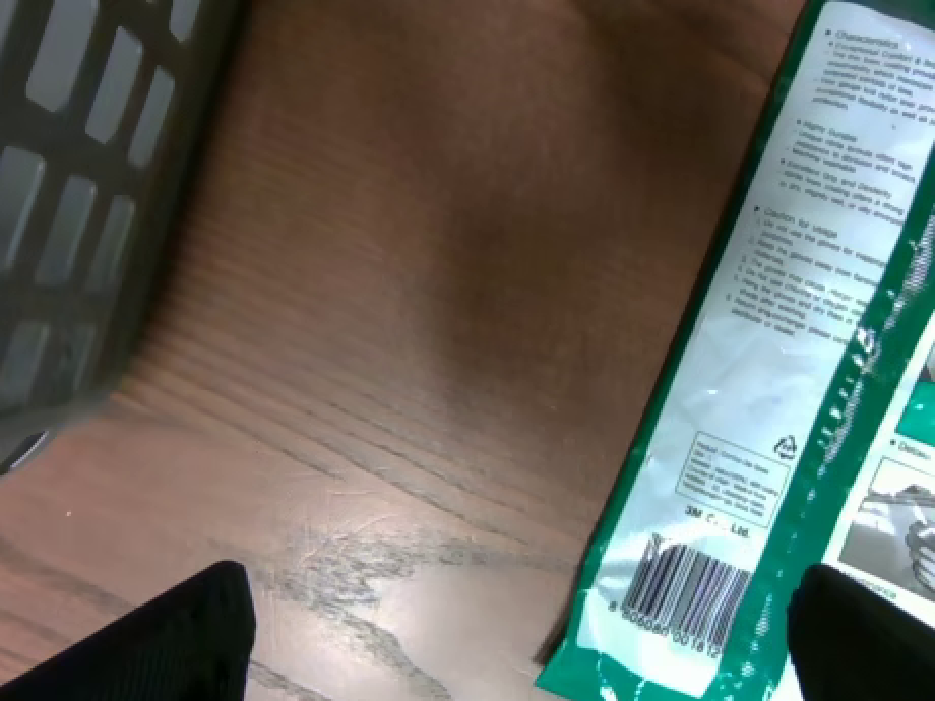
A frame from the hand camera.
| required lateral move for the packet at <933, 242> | Right |
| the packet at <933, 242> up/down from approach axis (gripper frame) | Up: 15 mm |
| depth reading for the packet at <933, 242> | 214 mm |
